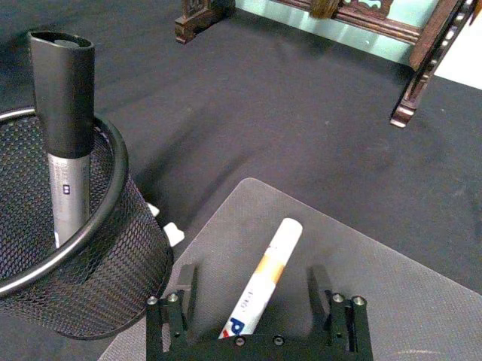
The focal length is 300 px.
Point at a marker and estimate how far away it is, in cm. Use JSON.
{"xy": [250, 307], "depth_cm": 16.2}
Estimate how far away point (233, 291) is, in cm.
17.9
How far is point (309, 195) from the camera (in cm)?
22.0
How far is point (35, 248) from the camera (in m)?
0.173
